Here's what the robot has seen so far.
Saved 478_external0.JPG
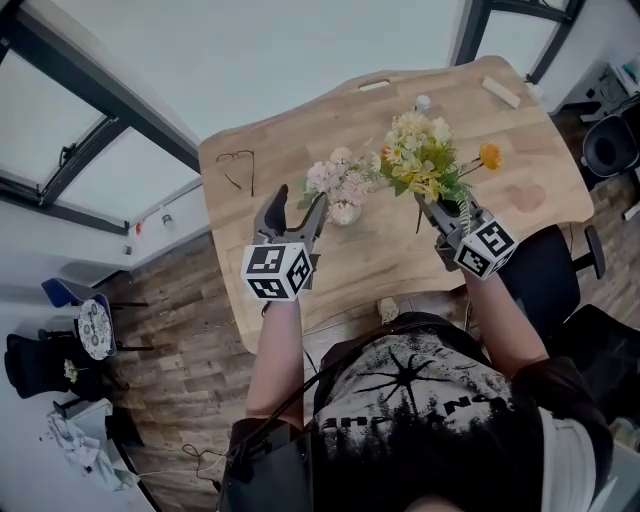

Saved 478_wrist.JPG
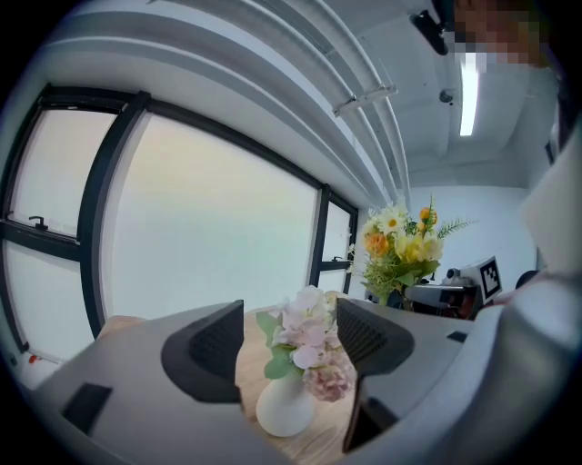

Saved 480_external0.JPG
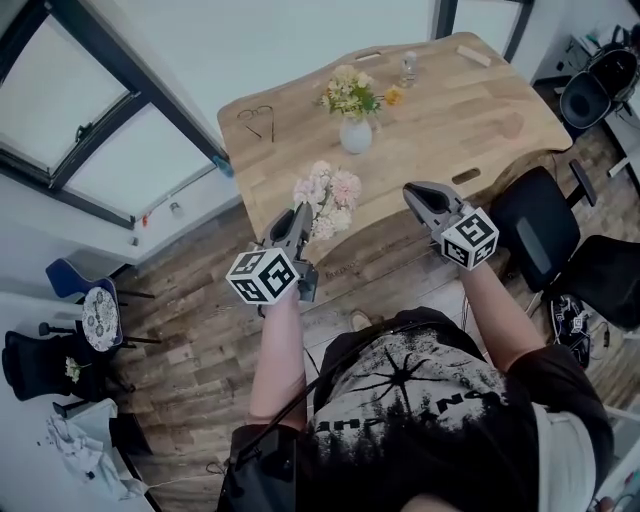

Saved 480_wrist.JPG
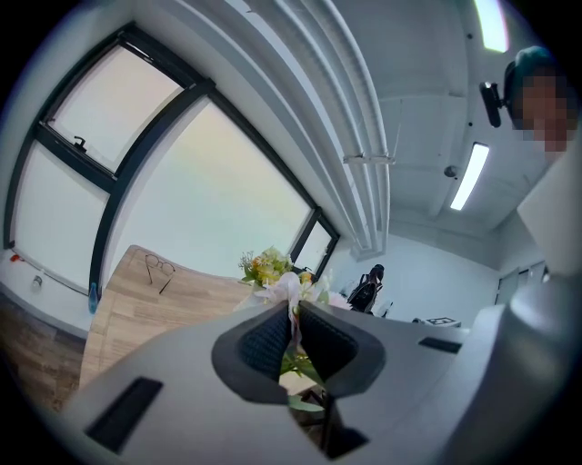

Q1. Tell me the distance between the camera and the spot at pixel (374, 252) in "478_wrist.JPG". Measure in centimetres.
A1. 20.7 centimeters

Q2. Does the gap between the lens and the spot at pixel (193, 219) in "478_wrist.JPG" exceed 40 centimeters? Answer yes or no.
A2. yes

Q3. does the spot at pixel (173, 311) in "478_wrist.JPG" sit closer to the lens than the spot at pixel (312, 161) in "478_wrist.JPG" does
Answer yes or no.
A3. yes

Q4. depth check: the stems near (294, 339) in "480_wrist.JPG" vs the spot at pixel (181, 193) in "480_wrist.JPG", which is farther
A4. the spot at pixel (181, 193) in "480_wrist.JPG"

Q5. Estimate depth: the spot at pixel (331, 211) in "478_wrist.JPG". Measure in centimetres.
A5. 158.8 centimeters

